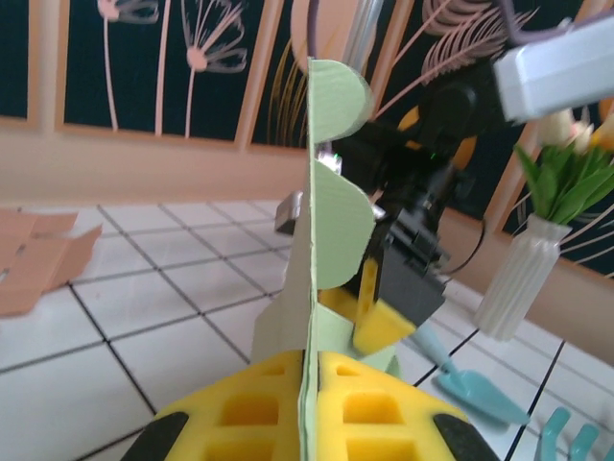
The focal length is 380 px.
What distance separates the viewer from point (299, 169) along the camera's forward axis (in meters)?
0.948

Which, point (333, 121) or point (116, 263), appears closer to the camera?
point (333, 121)

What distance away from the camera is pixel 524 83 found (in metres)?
0.288

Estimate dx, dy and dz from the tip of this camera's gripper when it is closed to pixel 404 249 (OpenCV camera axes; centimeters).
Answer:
(7.0, -2.2, 18.0)

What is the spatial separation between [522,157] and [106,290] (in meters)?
0.548

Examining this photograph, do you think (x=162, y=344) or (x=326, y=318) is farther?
(x=162, y=344)

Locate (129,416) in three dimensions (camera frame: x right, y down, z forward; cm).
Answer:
(-13.1, 13.6, 27.9)

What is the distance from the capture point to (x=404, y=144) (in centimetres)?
34.4

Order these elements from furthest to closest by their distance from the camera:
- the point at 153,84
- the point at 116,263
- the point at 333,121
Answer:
1. the point at 153,84
2. the point at 116,263
3. the point at 333,121

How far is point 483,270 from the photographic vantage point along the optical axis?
29.47 inches

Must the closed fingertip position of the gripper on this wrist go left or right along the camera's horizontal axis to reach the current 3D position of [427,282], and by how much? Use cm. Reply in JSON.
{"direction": "right", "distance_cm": 8.4}

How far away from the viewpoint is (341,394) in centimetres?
7.1

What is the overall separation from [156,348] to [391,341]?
0.220 meters

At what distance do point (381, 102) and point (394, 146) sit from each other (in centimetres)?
57.2

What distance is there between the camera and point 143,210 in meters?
0.616

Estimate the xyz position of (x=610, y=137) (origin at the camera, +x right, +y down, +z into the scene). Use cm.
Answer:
(35.4, -11.0, 43.5)

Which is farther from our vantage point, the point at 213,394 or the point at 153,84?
the point at 153,84

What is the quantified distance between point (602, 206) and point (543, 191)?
0.216 m

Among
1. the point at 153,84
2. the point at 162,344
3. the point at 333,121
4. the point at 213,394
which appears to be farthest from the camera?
the point at 153,84

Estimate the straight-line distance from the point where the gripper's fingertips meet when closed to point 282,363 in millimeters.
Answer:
13

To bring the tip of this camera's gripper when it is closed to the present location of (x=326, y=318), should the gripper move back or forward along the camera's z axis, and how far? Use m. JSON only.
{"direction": "forward", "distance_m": 0.179}

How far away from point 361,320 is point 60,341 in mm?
261

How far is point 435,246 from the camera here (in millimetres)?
280

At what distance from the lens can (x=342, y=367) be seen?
0.082 meters

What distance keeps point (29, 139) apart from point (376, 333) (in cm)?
53.9

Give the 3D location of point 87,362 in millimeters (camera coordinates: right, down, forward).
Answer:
(-181, 108, 313)

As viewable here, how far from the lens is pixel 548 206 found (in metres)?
0.496
